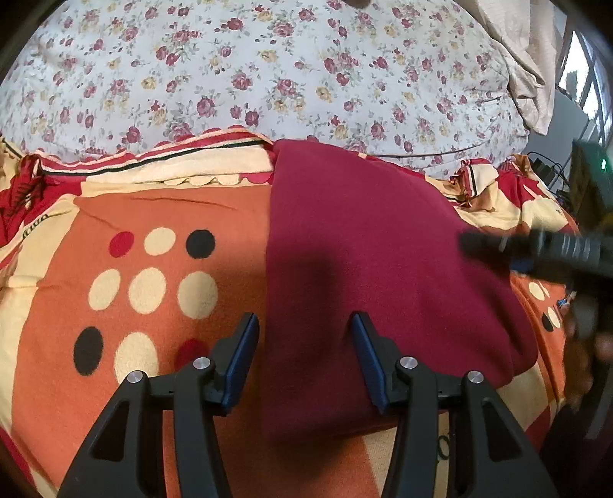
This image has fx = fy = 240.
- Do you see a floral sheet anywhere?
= yes
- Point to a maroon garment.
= (376, 268)
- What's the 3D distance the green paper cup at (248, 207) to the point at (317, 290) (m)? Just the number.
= green paper cup not found
